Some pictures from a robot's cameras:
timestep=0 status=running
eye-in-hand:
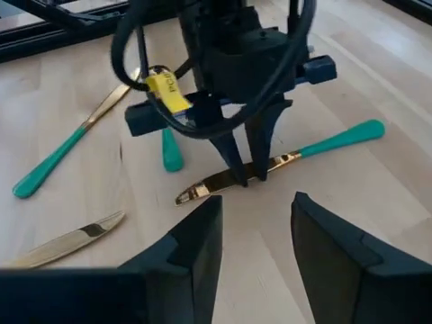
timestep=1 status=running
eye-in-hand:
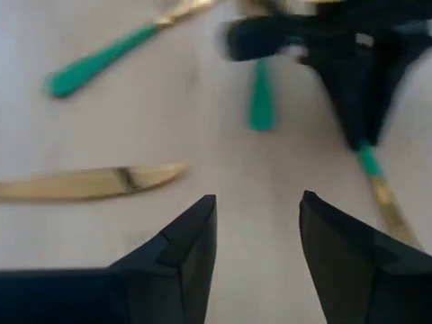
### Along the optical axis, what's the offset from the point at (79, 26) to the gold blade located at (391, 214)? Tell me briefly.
Around -0.077 metres, I think.

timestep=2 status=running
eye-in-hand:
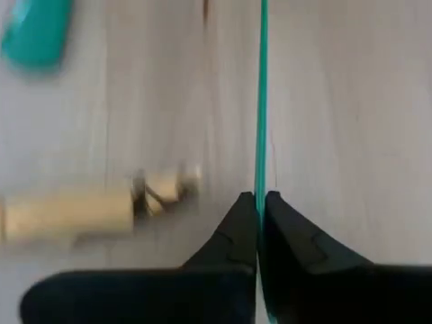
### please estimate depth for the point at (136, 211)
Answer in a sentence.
It's about 0.108 metres away.

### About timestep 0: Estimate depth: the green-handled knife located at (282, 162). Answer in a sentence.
It's about 0.289 metres away.

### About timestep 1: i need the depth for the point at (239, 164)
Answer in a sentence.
It's roughly 0.202 metres from the lens.

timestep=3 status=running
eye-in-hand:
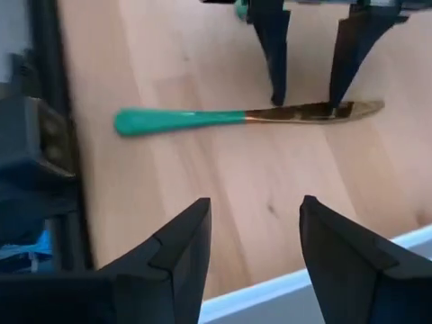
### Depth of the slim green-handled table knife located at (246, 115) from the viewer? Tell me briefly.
0.233 metres from the camera.

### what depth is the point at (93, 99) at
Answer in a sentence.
It's about 0.232 metres away.

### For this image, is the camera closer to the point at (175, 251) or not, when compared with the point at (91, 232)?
Yes

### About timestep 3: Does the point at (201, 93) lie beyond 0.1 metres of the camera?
Yes

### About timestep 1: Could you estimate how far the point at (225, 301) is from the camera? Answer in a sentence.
It's 0.161 metres away.

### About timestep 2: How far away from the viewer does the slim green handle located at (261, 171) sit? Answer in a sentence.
That's 0.111 metres.

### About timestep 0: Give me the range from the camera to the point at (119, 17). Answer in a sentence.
It's roughly 0.505 metres from the lens.

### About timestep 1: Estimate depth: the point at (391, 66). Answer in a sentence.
The depth is 0.188 metres.

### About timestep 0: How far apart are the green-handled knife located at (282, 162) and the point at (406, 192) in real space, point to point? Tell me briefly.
Looks like 0.116 metres.

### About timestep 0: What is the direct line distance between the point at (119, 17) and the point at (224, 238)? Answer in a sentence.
My estimate is 0.438 metres.

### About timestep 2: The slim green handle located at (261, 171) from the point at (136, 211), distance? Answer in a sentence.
The distance is about 0.048 metres.

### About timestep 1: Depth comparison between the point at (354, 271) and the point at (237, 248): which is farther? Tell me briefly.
The point at (237, 248), I'd say.

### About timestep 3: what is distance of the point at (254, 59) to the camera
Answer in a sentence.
That's 0.254 metres.

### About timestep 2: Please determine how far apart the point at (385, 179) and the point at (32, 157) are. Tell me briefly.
Approximately 0.134 metres.

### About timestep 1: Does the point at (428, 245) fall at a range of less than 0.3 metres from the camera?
Yes

